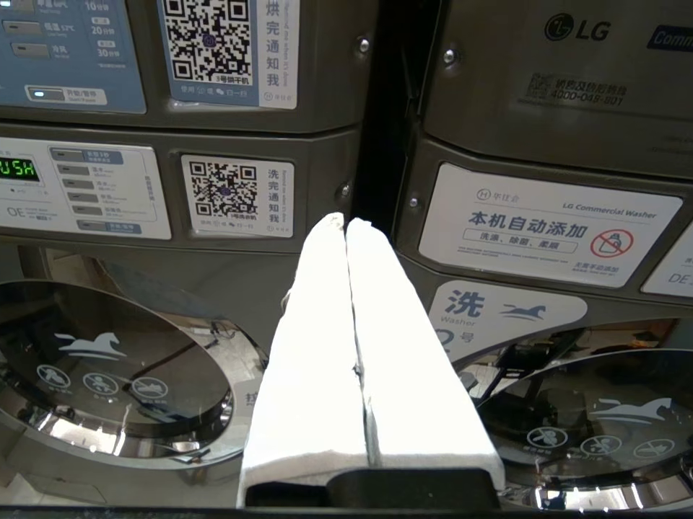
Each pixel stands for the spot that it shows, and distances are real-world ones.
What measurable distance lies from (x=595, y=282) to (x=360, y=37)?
314 mm

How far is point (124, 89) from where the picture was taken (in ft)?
1.154

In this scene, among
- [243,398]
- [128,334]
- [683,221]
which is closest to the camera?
[683,221]

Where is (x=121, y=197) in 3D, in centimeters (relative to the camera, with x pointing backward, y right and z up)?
(-42.1, -20.8, 5.8)

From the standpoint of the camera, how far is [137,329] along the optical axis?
0.597m

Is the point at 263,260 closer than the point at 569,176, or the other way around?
the point at 569,176

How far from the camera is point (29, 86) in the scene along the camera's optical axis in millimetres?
347

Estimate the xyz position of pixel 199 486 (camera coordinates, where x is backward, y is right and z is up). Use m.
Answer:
(-0.914, -0.294, -0.455)

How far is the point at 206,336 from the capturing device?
58.4 centimetres

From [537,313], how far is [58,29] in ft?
1.626

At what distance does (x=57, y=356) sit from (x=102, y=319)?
0.127m

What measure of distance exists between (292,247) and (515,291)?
22.8 cm

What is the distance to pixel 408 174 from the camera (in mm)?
441

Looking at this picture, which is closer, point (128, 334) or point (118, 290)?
point (118, 290)

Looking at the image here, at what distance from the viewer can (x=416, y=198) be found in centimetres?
44.8

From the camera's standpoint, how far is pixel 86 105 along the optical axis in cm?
35.9

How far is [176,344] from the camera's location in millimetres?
610

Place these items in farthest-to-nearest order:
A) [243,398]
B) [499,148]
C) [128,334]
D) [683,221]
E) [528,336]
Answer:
[243,398] → [128,334] → [528,336] → [683,221] → [499,148]

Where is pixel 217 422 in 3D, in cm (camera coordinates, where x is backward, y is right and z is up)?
(-73.2, -20.5, -25.9)

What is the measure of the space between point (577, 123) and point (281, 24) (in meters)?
0.227

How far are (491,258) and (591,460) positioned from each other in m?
0.468

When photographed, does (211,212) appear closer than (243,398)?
Yes

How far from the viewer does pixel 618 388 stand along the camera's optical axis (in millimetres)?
624
